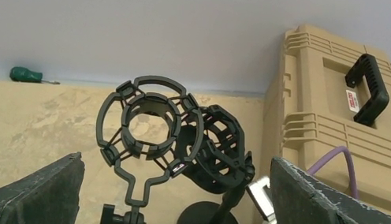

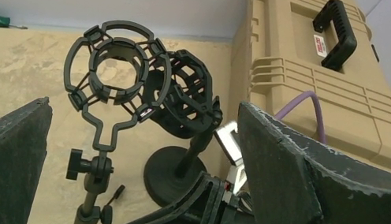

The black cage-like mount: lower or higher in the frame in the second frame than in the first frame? higher
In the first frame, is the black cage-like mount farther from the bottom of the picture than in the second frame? no
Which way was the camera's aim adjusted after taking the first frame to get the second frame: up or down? down
